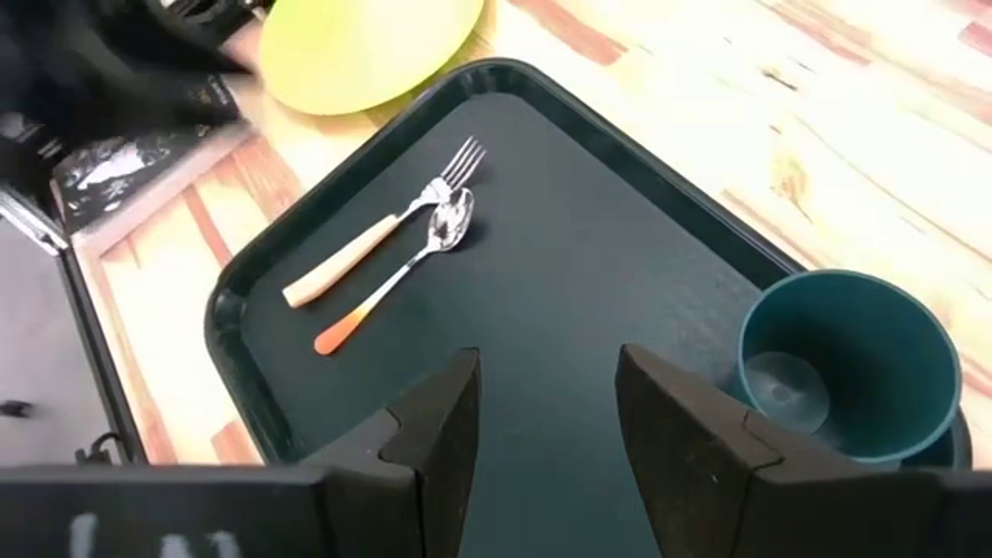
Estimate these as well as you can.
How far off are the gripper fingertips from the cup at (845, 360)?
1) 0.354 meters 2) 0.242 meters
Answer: 2
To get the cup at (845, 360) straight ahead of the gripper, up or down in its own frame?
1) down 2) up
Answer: 1
